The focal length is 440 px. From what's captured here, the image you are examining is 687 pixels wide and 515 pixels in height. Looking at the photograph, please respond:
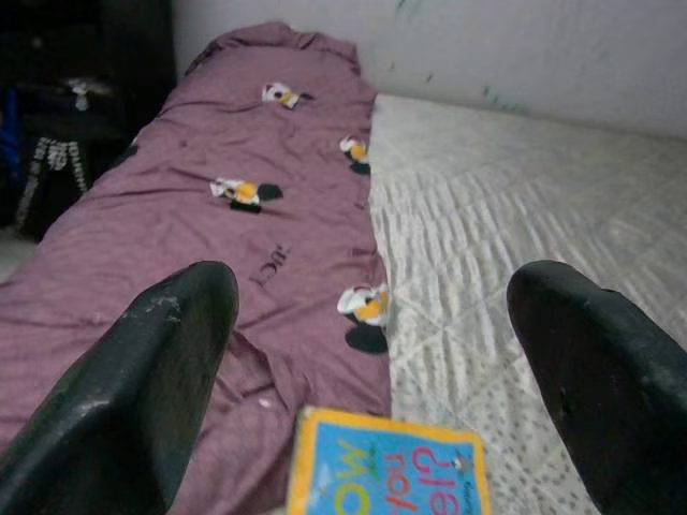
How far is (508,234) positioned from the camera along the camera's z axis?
0.804m

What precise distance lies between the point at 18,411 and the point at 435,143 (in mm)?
973

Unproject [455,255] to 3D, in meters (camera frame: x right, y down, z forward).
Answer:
(0.182, -0.003, 0.731)

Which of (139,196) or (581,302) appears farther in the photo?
(139,196)

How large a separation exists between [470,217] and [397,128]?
420 mm

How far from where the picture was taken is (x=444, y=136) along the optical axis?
1.143m

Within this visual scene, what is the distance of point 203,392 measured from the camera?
0.278 feet

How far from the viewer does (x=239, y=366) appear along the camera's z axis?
445 millimetres

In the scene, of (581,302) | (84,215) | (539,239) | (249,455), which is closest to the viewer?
(581,302)

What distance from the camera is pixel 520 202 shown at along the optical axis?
91.1 cm

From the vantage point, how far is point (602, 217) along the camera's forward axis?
3.005 feet

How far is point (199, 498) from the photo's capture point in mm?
331

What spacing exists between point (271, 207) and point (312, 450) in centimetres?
44.2

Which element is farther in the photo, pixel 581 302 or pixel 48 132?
pixel 48 132

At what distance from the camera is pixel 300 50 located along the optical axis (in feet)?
3.997

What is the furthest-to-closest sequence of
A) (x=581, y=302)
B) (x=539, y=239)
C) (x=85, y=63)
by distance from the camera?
(x=85, y=63)
(x=539, y=239)
(x=581, y=302)

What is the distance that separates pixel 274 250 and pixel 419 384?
0.918 ft

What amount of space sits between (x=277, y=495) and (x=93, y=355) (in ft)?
1.229

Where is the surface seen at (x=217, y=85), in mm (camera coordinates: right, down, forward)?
(-310, -415, 1051)

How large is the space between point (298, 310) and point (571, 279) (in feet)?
1.598

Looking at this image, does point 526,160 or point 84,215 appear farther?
point 526,160

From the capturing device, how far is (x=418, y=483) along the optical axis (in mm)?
402

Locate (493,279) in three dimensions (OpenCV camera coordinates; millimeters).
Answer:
(232, 34, 694)
